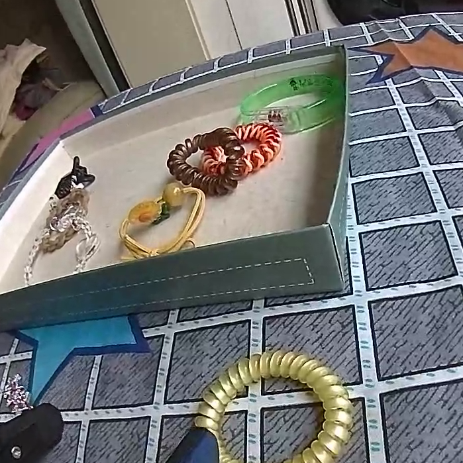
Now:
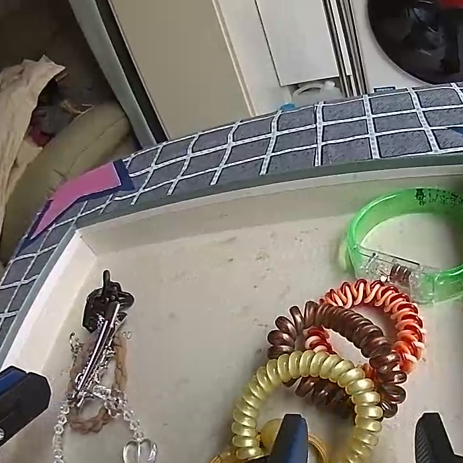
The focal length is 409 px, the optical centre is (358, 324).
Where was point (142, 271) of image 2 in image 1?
[106, 160]
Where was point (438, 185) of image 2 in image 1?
[313, 72]
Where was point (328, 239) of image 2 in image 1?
[233, 119]
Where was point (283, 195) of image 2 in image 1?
[207, 92]
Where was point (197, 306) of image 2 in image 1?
[141, 165]
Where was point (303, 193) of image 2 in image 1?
[220, 89]
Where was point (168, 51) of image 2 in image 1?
[140, 30]
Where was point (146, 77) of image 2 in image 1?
[120, 54]
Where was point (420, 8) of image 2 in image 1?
out of view
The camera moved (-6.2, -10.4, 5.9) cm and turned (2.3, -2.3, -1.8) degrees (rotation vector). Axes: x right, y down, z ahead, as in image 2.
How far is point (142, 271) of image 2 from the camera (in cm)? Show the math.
Same point in image 1: (106, 160)
Lens distortion: too large to triangulate
Estimated depth ~ 24.3 cm
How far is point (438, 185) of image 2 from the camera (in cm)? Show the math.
Same point in image 1: (313, 72)
Lens distortion: too large to triangulate
Estimated depth ~ 21.6 cm
